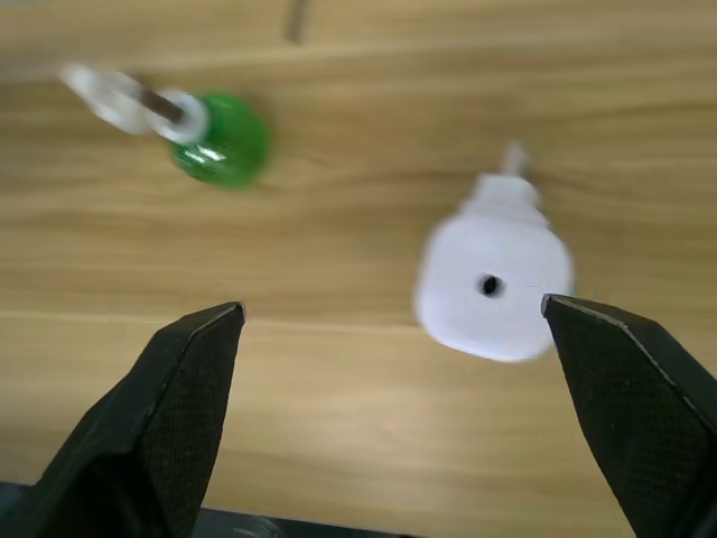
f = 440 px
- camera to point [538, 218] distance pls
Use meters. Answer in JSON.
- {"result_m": 0.17}
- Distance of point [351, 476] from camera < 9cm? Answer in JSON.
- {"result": false}
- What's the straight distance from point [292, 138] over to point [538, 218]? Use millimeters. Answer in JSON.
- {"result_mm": 123}
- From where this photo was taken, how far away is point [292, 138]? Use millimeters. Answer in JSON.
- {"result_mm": 219}
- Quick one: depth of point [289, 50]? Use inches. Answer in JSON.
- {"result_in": 9}
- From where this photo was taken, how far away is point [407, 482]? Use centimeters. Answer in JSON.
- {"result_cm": 21}
